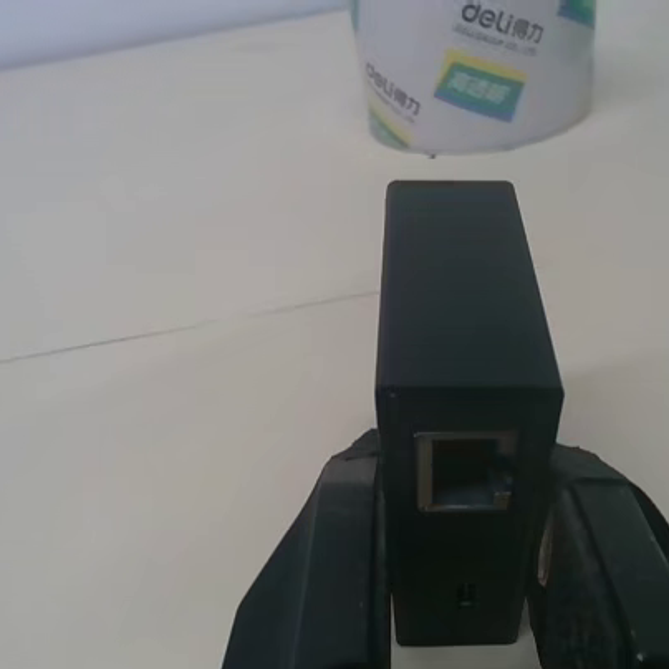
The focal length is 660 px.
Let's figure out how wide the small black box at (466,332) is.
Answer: approx. 0.02 m
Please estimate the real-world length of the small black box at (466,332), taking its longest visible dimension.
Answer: approx. 0.07 m
